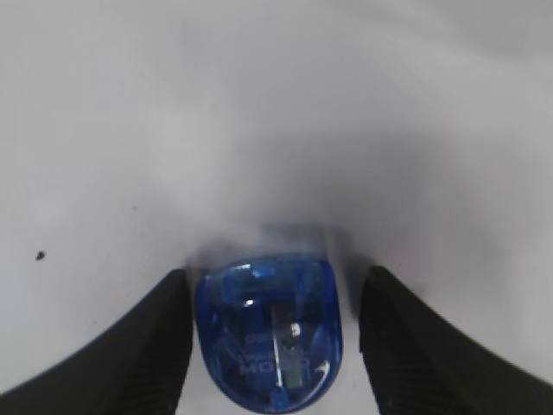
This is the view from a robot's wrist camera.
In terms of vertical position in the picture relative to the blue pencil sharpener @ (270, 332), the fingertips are further up.
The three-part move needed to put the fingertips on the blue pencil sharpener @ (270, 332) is 0.1 cm to the left, 0.2 cm down and 1.9 cm back.
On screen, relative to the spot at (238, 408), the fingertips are higher.
